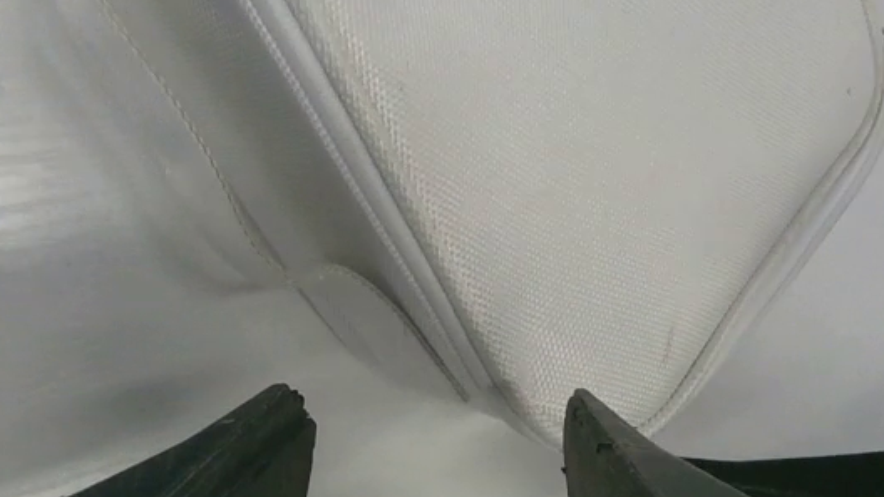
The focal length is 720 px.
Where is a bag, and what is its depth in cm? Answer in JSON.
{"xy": [503, 119], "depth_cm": 16.6}
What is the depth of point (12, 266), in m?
0.19
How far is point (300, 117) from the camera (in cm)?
14.8
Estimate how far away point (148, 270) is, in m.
0.21
